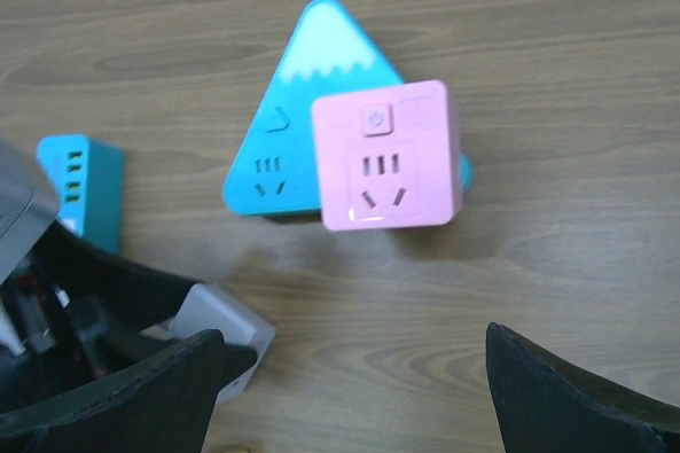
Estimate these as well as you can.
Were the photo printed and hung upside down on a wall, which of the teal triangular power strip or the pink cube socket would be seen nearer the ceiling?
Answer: the pink cube socket
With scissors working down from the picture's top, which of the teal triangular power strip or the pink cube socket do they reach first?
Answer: the teal triangular power strip
